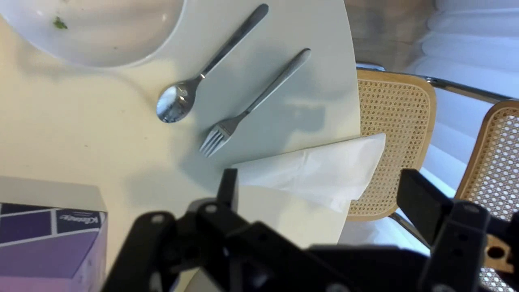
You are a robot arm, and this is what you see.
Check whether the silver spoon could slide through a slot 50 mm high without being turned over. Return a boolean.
true
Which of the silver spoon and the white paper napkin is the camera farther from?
the white paper napkin
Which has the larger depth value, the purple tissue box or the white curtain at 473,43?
the white curtain
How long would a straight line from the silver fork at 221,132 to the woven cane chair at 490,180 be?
approximately 657 mm
